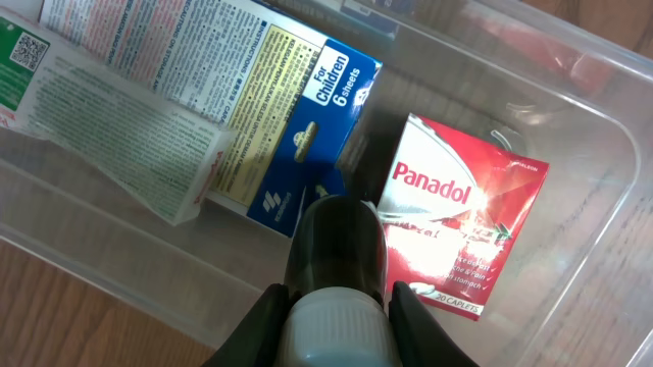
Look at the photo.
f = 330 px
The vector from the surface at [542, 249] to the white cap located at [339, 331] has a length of 7 in.
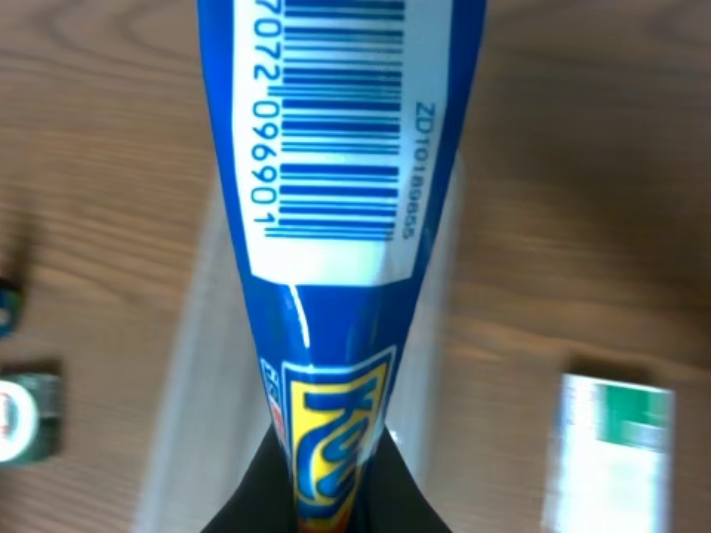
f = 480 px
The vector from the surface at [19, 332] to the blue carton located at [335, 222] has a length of 17 in.
